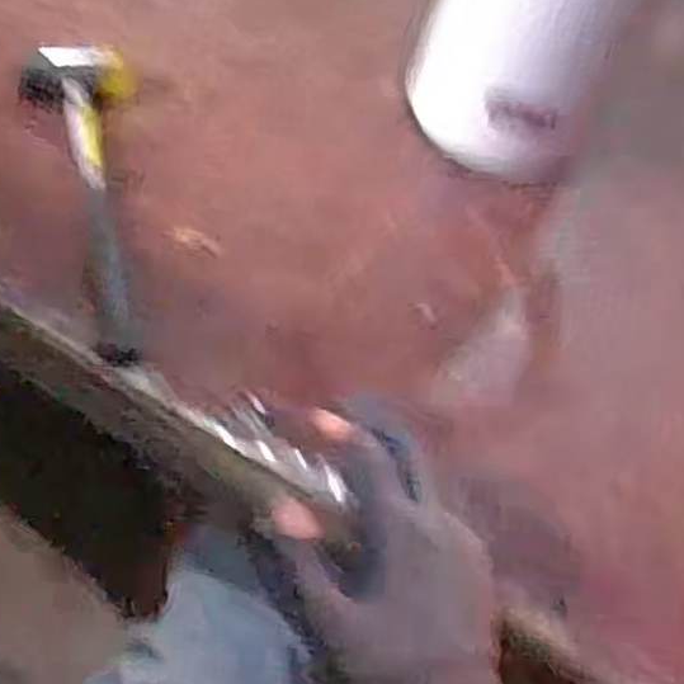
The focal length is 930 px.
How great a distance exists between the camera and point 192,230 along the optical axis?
61.7cm

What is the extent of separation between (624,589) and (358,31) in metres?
0.491

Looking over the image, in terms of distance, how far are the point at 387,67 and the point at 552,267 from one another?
228 millimetres

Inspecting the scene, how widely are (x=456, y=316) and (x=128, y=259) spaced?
21.7 cm

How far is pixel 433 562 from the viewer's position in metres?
0.407

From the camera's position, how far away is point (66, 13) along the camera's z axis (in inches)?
29.58

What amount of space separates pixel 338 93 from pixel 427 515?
17.42 inches

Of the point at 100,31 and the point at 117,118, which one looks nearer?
the point at 117,118

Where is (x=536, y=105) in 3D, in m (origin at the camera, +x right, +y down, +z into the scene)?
(0.127, -0.161, 0.686)

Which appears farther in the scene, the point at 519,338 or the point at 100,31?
the point at 100,31

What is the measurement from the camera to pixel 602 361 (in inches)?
24.24

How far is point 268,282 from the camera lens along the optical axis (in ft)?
1.996

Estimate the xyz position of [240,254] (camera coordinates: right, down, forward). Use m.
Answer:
(-0.069, -0.057, 0.615)

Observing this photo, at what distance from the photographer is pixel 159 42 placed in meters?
0.762

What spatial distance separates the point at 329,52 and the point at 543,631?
1.658 ft

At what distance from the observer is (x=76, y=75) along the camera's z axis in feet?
2.109

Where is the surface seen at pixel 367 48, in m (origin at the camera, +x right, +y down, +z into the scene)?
(0.016, -0.241, 0.801)

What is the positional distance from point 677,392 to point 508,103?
0.756 feet

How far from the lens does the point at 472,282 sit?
65.4 centimetres

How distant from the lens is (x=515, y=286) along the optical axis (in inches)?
25.90
